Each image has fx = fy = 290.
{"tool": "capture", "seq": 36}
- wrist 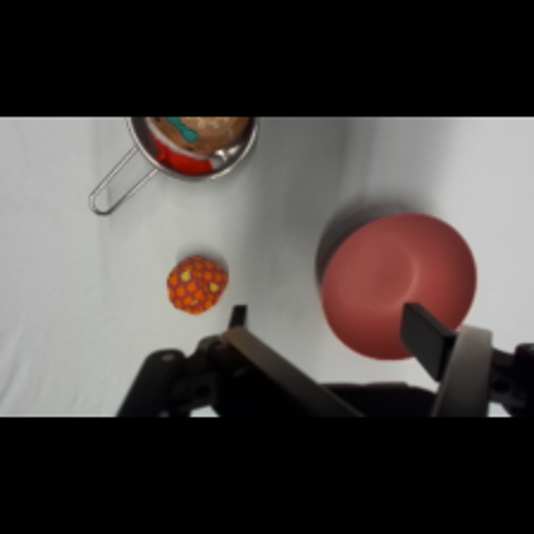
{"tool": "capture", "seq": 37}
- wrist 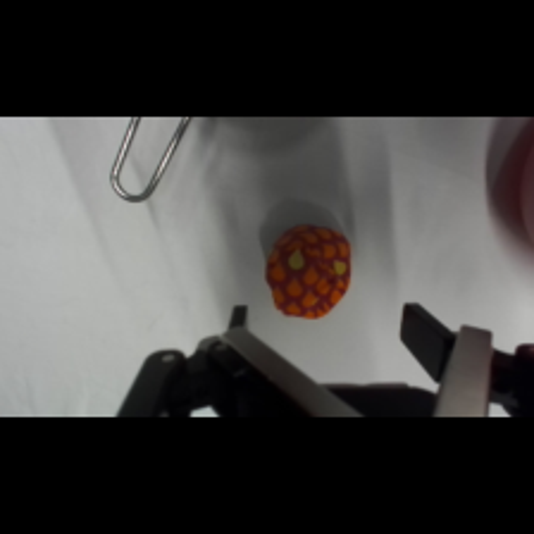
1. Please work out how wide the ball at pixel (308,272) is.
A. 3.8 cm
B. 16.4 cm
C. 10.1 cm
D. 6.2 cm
D
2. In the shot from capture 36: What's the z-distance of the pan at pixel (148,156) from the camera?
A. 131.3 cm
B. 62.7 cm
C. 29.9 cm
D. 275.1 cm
C
